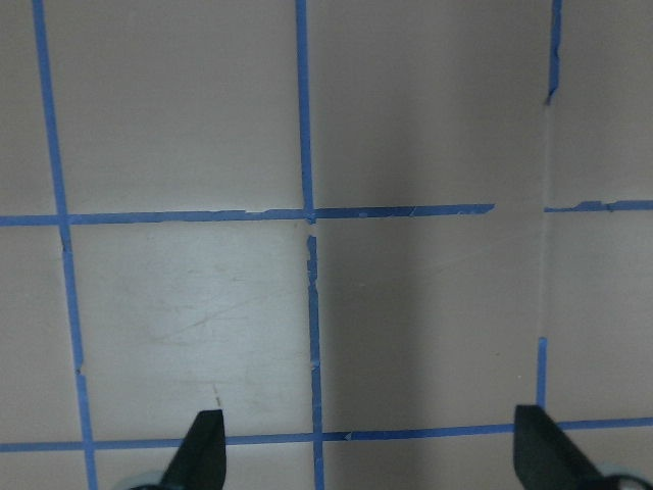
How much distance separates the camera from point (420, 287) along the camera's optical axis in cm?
48.7

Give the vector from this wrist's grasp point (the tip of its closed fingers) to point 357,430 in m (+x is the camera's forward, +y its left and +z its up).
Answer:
(0.347, -0.018, -0.139)

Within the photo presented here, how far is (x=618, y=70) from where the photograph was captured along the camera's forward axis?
464 millimetres

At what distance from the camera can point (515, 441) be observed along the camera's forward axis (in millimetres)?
144

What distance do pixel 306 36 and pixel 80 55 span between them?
212mm

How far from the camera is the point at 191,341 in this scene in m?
0.485

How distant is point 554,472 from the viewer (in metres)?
0.118

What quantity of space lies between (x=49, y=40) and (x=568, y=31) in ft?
1.612

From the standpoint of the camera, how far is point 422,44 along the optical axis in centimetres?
45.2

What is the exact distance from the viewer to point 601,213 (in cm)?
48.4

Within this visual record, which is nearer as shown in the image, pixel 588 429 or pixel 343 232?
pixel 343 232

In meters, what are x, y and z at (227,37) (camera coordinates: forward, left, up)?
(0.443, 0.096, 0.196)

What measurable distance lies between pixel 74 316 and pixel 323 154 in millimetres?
298

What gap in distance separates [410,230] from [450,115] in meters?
0.118

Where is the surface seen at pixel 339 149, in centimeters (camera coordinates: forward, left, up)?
(46.3, -1.0, 9.5)

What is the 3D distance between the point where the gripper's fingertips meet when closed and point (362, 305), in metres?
0.328

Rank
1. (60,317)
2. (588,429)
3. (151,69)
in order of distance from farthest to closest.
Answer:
(588,429), (60,317), (151,69)

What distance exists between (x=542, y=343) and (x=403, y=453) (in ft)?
0.624

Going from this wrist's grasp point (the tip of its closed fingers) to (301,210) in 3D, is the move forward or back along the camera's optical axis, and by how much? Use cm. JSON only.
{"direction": "forward", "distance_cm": 31.0}

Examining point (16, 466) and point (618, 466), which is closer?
point (16, 466)

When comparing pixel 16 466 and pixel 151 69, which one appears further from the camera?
pixel 16 466

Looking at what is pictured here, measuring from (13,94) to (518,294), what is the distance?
53.2cm

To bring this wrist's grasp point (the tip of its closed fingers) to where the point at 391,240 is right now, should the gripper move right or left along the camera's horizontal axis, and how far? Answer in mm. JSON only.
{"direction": "right", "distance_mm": 50}

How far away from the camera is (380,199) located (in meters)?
0.472

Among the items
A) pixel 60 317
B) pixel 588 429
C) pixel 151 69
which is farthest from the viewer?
pixel 588 429

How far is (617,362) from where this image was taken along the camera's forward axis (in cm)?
50.9

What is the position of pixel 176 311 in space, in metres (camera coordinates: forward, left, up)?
(0.479, 0.155, -0.066)
